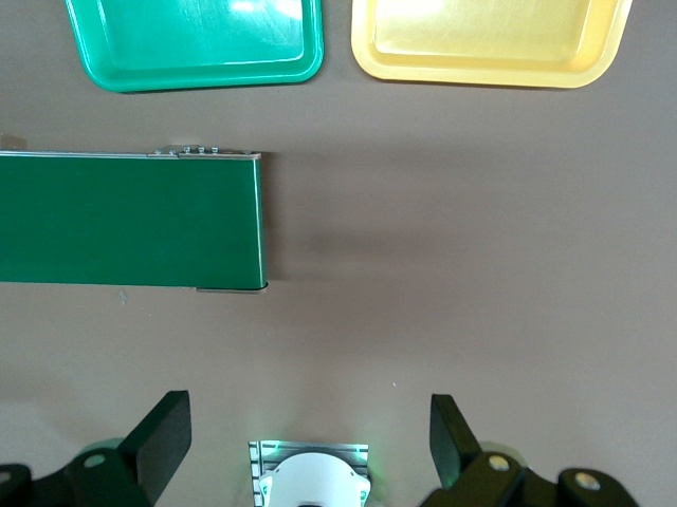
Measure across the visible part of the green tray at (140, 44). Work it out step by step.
Actual size ≈ 25.2 cm
Opposite edges: (77, 45), (323, 45)
Size in the image = 323 − 77 = 246 px
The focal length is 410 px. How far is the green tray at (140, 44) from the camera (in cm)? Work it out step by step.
Depth = focal length × actual size ÷ size in the image = 410 × 25.2 ÷ 246 = 42.0 cm
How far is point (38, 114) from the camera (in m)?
0.471
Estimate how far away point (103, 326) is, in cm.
58.9
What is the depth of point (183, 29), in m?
0.428
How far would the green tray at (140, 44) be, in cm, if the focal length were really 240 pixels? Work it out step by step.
Depth = focal length × actual size ÷ size in the image = 240 × 25.2 ÷ 246 = 24.6 cm
